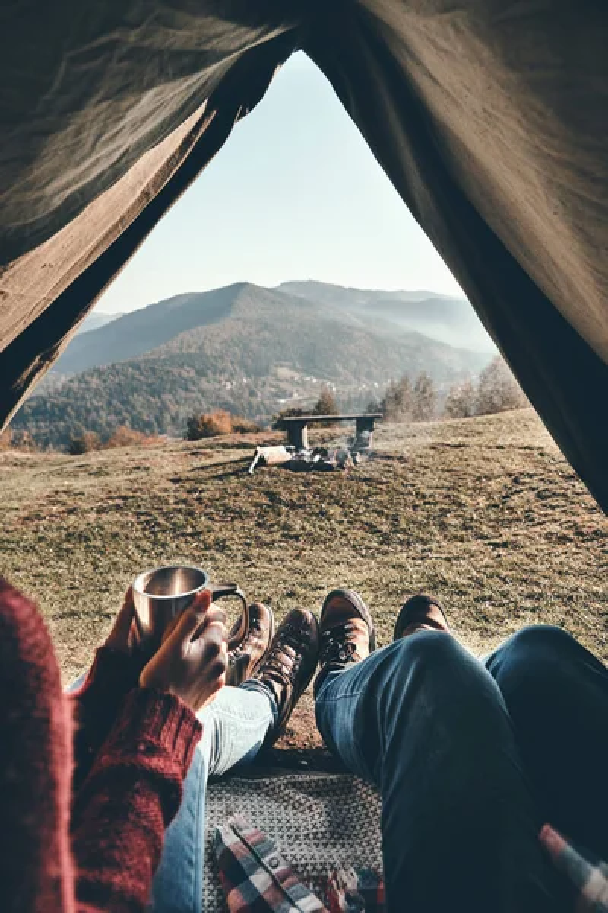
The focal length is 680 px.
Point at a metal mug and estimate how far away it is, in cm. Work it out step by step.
Location: (172, 595)
Opposite edges: (136, 609), (234, 583)
Span in the image = √((234 − 136)² + (609 − 583)²) = 101 px
Actual span ≈ 10.2 cm
Depth = focal length × actual span / span in the image = 680 × 10.2 / 101 = 68.7 cm
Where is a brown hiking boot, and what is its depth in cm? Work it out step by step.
Location: (291, 664)
Opposite edges: (271, 744), (303, 609)
Span in the image = √((303 − 271)² + (744 − 609)²) = 139 px
Actual span ≈ 24.7 cm
Depth = focal length × actual span / span in the image = 680 × 24.7 / 139 = 120.8 cm
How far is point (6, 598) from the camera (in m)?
0.413
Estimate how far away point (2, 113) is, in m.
0.527
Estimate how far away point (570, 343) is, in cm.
81.3
